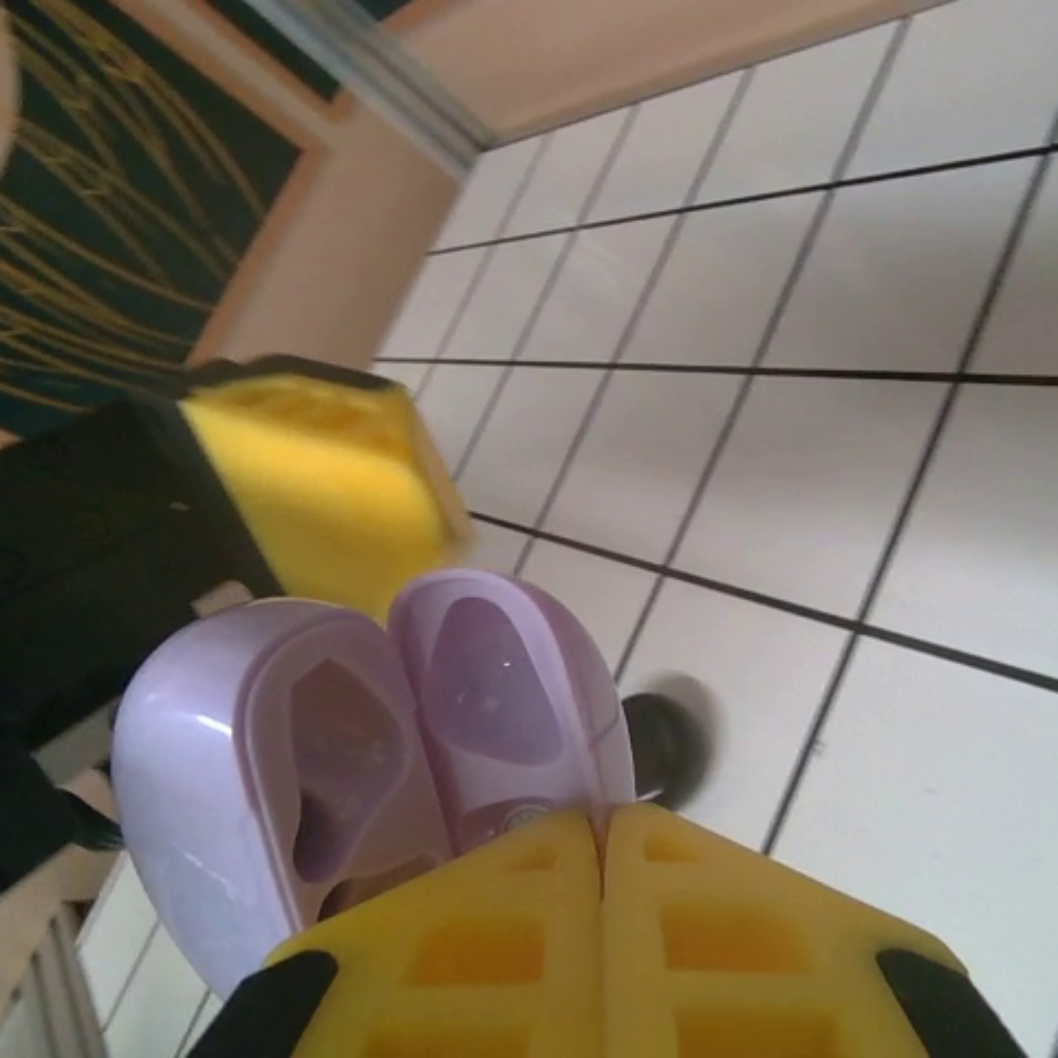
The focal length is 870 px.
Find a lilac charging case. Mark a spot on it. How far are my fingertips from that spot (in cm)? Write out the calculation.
Where the fingertips would meet: at (602, 859), depth ≈ 9.3 cm
Lilac charging case: at (311, 754), depth ≈ 8.1 cm
Forward = object depth − fingertip depth = 8.1 − 9.3 = -1.2 cm
Right of the fingertips ≈ -2.8 cm
Down from the fingertips ≈ -1.4 cm
Distance = √(forward² + right² + down²) = √((-1.2)² + (-2.8)² + (-1.4)²) = 3.4 cm
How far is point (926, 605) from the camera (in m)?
0.29
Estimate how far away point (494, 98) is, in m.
0.72
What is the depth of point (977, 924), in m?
0.24
